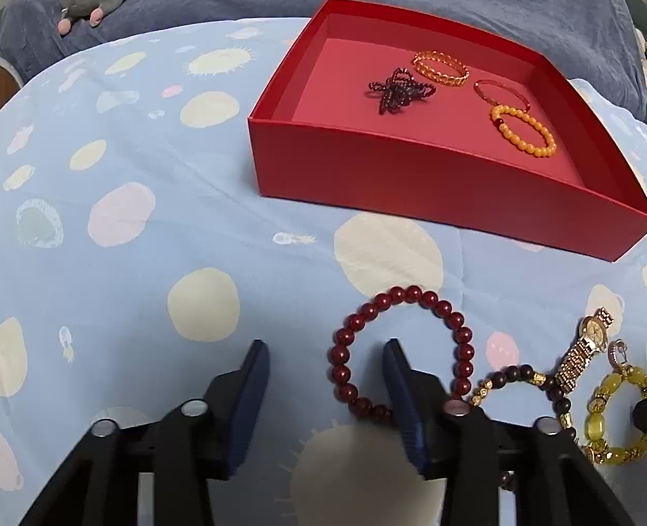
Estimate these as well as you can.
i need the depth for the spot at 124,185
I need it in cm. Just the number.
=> 16.6
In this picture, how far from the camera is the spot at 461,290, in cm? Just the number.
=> 14.2
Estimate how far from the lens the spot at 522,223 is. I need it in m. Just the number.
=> 0.146
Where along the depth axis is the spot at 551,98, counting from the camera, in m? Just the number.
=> 0.230
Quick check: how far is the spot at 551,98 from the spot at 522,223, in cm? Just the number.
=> 20.6
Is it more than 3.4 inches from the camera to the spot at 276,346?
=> yes
